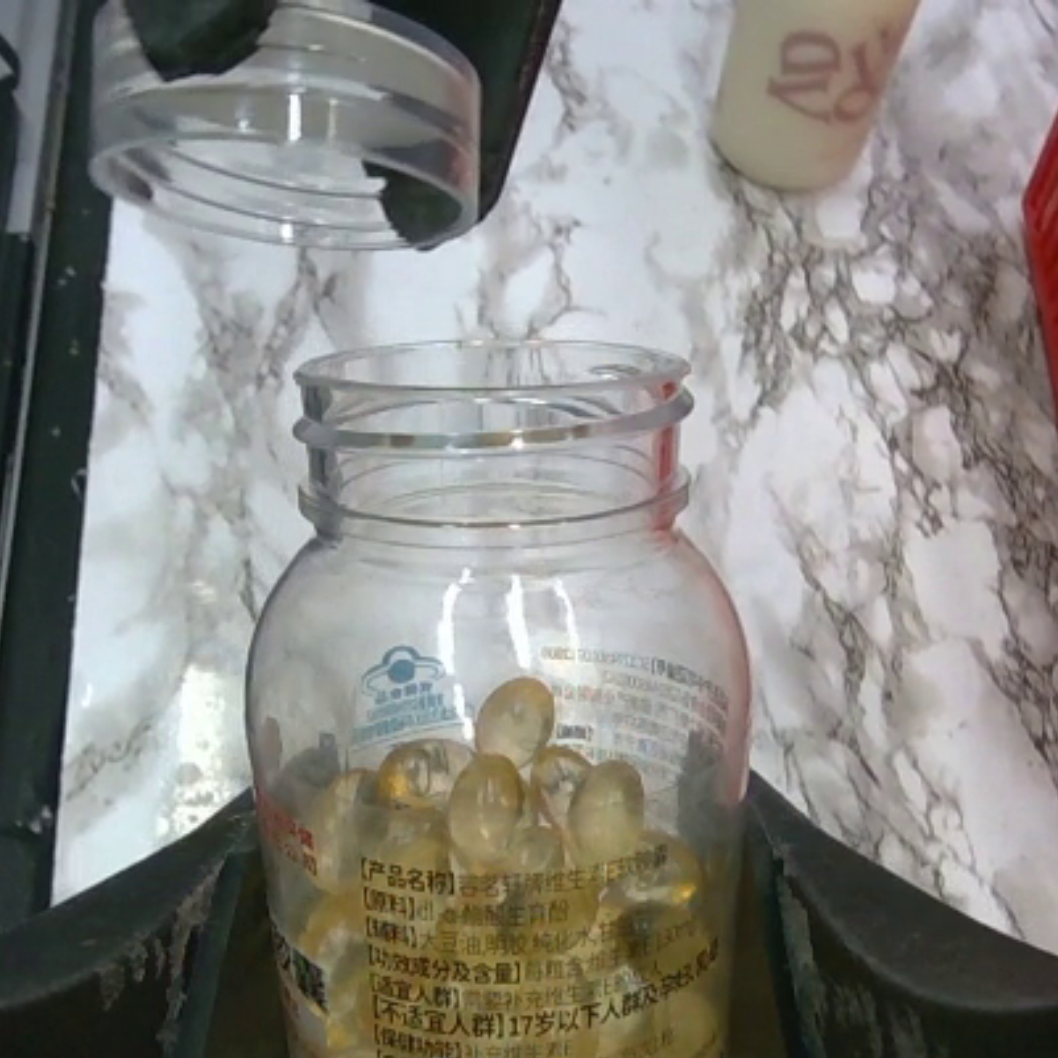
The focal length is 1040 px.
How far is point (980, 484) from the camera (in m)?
0.453
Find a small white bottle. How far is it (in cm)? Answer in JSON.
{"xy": [806, 67], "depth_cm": 44.9}
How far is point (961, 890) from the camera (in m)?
0.380
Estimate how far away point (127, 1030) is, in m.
0.074
